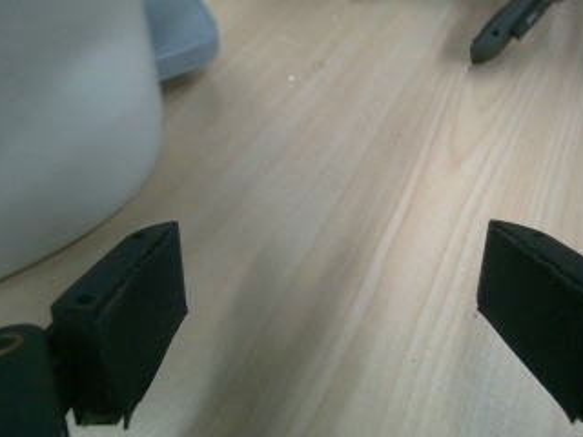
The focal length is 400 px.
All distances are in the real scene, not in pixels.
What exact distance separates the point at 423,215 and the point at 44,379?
0.138 meters

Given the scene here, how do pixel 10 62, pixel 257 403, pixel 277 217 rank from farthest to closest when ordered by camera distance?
pixel 277 217 → pixel 257 403 → pixel 10 62

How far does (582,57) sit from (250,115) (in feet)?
0.629

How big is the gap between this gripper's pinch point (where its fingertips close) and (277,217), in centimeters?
4.2

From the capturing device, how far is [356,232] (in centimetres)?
15.2

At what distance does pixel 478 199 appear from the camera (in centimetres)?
16.5

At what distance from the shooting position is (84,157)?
0.376ft

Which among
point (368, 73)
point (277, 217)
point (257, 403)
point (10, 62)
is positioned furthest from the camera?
point (368, 73)

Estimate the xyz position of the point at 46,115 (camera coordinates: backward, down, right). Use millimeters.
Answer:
(-97, -25, -60)

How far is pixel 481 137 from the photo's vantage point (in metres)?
0.183

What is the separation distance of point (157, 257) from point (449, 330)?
0.103 m

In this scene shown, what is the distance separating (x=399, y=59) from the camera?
0.672 ft

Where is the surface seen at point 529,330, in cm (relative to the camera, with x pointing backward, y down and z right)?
(-8.0, 2.3, 4.9)

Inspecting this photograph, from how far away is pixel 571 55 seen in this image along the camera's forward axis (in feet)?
0.721

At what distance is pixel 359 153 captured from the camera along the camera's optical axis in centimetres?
17.1

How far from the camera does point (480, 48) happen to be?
19.4 cm

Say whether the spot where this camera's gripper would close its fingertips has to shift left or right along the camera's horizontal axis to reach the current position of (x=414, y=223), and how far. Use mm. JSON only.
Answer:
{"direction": "right", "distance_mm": 38}

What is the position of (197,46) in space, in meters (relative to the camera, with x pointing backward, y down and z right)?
(-0.154, -0.067, -0.036)

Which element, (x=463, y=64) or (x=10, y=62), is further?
(x=463, y=64)

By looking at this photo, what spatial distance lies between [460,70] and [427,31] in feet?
0.105

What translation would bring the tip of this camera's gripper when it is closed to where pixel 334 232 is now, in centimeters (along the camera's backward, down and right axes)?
(-3.8, -0.2, 0.6)

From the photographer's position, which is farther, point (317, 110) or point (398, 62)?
point (398, 62)

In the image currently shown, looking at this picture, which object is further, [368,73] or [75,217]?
[368,73]

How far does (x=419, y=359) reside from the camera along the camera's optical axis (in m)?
0.131

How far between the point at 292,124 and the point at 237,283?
0.253 ft

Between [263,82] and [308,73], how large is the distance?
2.3 centimetres

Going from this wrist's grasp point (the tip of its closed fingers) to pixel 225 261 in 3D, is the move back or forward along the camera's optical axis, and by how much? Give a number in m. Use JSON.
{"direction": "forward", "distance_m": 0.028}
